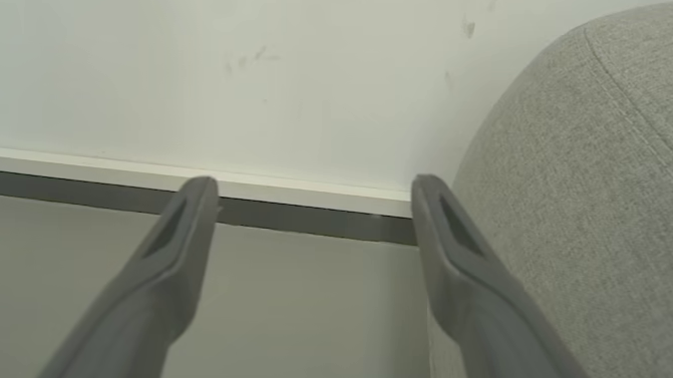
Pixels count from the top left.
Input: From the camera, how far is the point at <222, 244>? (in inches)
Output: About 20.8 in
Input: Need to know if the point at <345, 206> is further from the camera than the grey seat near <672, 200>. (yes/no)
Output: Yes
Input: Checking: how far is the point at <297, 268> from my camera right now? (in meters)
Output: About 0.509 m
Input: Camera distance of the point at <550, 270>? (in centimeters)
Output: About 17.7 cm
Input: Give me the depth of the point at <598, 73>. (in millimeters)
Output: About 205 mm
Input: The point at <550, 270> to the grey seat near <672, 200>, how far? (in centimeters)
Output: About 4.9 cm
